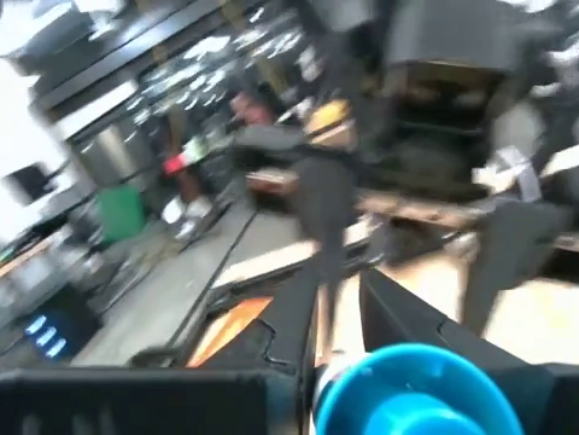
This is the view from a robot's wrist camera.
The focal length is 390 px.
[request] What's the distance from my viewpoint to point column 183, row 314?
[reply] 2.95 meters
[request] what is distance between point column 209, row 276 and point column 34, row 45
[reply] 3.35 meters
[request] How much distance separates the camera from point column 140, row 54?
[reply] 4.40 meters
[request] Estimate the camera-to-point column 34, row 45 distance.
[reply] 4.39 meters
